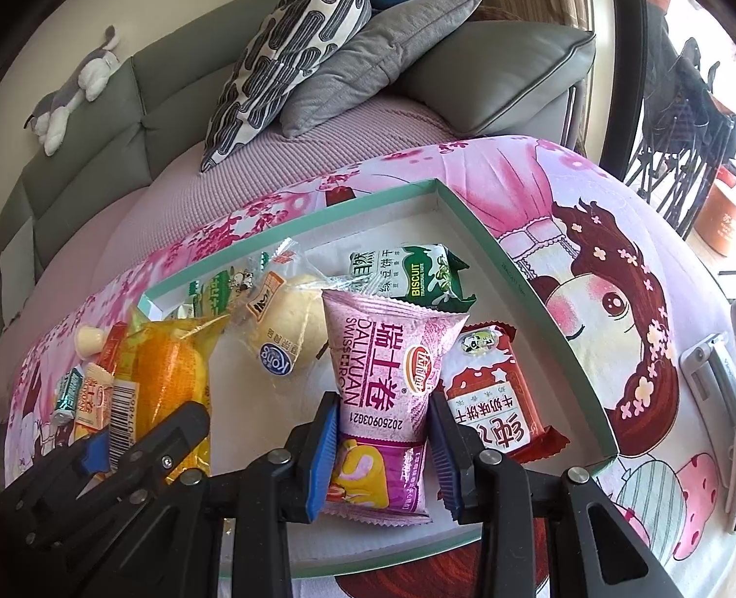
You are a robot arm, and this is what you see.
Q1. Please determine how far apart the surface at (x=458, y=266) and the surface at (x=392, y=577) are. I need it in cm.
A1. approximately 18.0 cm

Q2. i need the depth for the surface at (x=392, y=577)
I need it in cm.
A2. approximately 9.5 cm

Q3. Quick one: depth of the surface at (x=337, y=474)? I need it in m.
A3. approximately 0.097 m

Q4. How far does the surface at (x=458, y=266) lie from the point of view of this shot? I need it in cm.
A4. approximately 18.2 cm

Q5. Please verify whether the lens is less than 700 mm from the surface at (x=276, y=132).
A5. yep

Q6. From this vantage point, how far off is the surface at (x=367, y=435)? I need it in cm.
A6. approximately 10.0 cm

